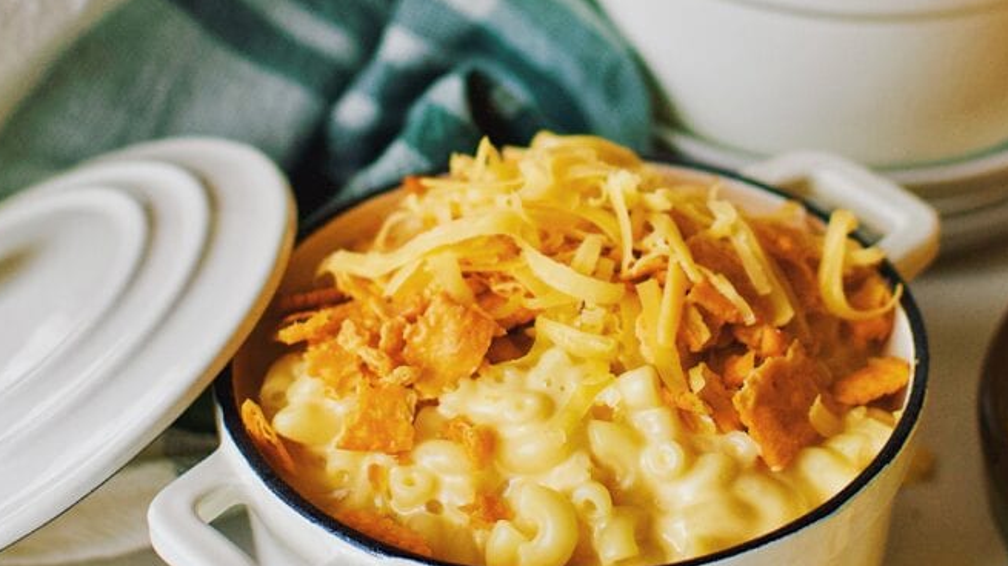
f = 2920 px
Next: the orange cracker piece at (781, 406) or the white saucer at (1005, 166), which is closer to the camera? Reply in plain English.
Pretty sure it's the orange cracker piece.

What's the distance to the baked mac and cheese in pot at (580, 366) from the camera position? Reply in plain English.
The depth is 45.7 centimetres.

